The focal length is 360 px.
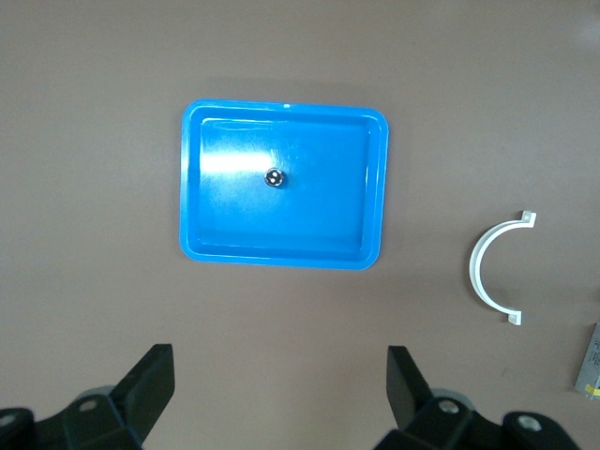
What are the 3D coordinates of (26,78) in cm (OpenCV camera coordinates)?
(-46.0, -25.1, 60.1)

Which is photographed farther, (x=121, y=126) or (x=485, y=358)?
(x=485, y=358)

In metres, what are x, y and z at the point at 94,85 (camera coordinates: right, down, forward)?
(-0.349, -0.240, 0.603)

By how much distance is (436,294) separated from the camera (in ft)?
2.11

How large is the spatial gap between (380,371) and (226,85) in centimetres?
56.9

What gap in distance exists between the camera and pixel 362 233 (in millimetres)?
631

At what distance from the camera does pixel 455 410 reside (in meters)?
0.10

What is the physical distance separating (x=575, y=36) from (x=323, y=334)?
658 millimetres

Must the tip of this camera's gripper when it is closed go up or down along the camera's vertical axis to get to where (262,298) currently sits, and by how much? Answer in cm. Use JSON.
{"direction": "down", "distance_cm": 6.1}

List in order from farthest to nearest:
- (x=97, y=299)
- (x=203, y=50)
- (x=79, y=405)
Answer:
1. (x=97, y=299)
2. (x=203, y=50)
3. (x=79, y=405)

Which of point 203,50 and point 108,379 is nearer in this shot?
point 203,50

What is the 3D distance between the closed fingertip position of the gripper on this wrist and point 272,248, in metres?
0.47

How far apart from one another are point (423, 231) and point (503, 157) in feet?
0.61

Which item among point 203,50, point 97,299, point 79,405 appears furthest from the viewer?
point 97,299

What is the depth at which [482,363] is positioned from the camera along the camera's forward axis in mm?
658

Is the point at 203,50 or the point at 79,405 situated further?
the point at 203,50

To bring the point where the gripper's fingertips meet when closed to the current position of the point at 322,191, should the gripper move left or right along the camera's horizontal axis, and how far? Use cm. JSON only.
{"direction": "right", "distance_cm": 4.5}

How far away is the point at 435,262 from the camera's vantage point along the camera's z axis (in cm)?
63.8

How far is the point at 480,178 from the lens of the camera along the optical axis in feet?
2.04

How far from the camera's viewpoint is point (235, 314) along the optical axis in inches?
25.41

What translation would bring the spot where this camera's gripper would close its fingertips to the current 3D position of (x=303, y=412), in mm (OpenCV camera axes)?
(11, 277, 502)

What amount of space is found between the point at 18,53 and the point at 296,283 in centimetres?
60.1

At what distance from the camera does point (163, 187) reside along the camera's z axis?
622 millimetres

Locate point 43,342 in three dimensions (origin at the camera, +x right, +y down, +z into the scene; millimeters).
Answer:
(-468, 205, 649)

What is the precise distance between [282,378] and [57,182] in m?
0.52

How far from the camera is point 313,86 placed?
23.85 inches

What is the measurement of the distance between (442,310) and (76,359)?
2.189 ft
